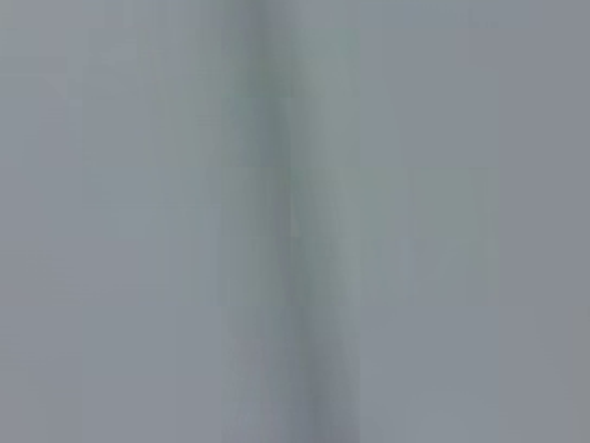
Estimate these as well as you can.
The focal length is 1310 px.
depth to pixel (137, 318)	49 centimeters
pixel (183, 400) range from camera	50 centimeters
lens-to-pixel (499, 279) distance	49 centimeters
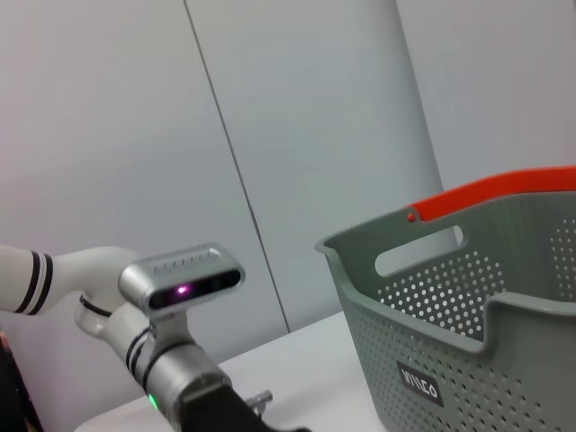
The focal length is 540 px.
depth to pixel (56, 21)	77 centimeters
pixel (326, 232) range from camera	94 centimeters
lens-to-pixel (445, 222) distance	61 centimeters
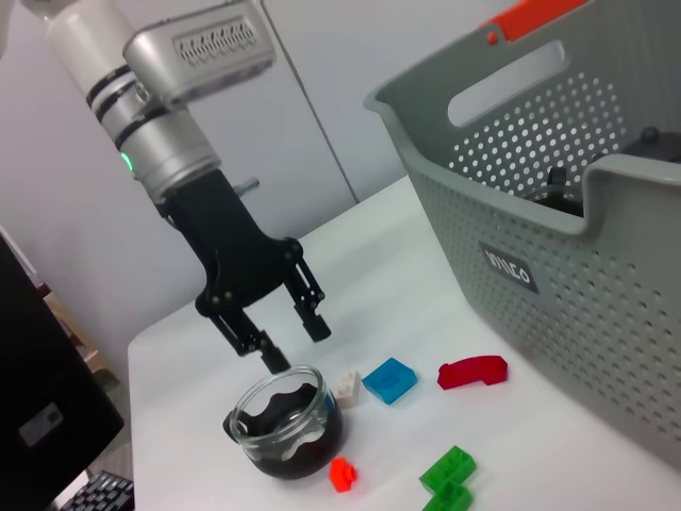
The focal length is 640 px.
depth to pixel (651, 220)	23 centimeters
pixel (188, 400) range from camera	63 centimeters
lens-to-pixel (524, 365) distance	46 centimeters
